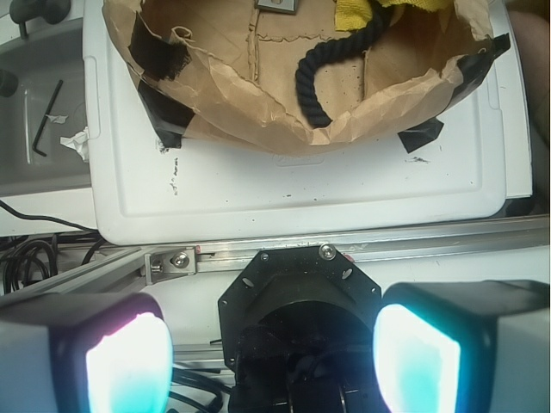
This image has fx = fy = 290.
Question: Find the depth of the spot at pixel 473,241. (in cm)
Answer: Roughly 27.8 centimeters.

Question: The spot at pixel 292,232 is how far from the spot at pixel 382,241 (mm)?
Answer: That's roughly 90 millimeters.

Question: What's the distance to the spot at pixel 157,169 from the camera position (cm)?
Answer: Approximately 28.6 centimeters.

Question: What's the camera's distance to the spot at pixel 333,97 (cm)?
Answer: Roughly 25.7 centimeters.

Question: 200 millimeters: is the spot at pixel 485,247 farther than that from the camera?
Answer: yes

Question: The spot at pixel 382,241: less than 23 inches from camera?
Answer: yes

